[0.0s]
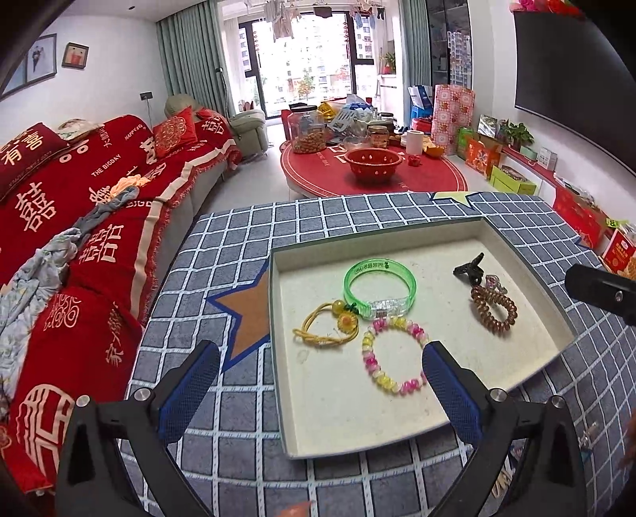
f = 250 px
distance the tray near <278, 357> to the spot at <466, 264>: 22.1 cm.
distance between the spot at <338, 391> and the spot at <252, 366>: 8.2 cm.
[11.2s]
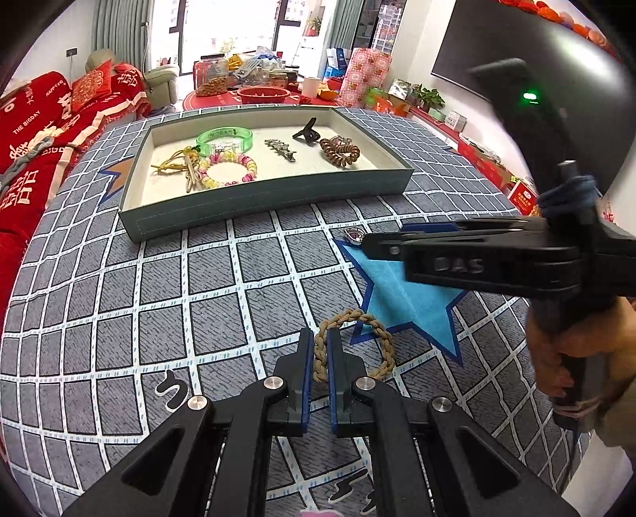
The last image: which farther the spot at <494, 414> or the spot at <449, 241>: The spot at <494, 414>.
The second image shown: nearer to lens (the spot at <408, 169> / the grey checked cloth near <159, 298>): The grey checked cloth near <159, 298>.
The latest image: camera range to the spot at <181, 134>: 26.7 cm.
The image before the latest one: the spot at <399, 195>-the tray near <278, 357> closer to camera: The tray near <278, 357>.
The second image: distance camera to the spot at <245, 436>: 5.3 cm.
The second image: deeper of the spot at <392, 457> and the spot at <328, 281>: The spot at <328, 281>.
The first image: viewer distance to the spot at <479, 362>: 17.8 cm.
